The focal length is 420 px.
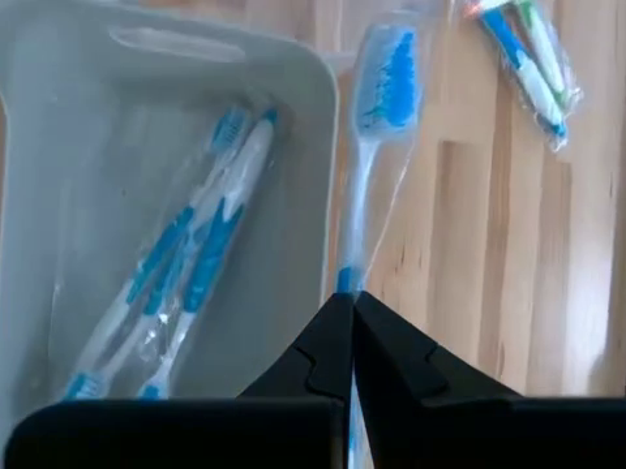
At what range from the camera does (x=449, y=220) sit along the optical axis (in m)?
0.29

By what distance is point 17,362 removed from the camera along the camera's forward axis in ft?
0.66

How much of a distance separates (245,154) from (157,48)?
0.07m

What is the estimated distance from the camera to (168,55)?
0.654ft

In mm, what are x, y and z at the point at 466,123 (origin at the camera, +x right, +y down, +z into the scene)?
(106, -77, 289)

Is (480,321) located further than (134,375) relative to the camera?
Yes

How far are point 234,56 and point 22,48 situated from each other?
0.09 metres

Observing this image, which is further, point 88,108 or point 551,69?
point 551,69

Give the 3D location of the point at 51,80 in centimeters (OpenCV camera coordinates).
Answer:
(-12.2, -7.2, 19.6)

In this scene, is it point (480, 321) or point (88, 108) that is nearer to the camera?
point (88, 108)

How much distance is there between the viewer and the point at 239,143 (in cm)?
23.9

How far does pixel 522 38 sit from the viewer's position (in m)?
0.29

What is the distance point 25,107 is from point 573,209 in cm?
35.1

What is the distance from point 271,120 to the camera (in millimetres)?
240

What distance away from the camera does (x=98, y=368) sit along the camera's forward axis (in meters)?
0.21

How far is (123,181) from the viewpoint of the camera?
0.772 feet

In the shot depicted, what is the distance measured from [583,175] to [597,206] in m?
0.03
